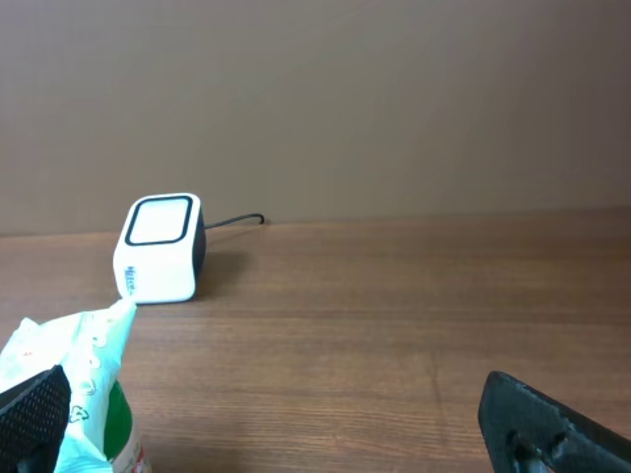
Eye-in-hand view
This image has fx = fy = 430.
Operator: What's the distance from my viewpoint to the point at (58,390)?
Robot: around 8.5cm
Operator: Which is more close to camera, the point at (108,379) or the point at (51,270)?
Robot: the point at (108,379)
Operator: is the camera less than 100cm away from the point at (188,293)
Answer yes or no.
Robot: yes
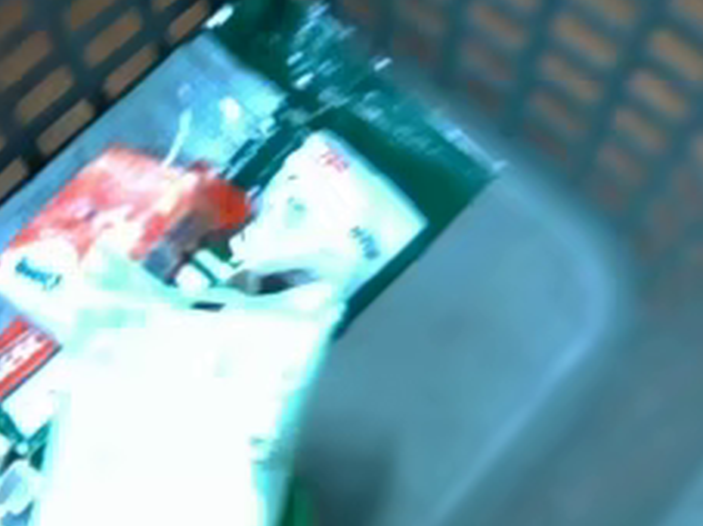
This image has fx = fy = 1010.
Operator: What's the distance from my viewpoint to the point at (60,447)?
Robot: around 31.0cm
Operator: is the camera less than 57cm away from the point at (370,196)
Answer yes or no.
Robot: yes
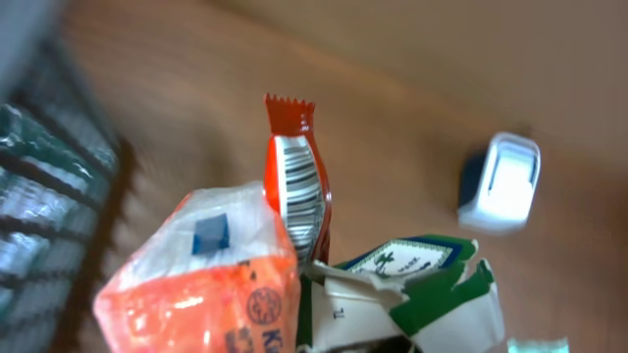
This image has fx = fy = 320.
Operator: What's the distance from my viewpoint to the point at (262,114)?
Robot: around 47.2cm
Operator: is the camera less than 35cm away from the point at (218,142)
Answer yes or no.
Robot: no
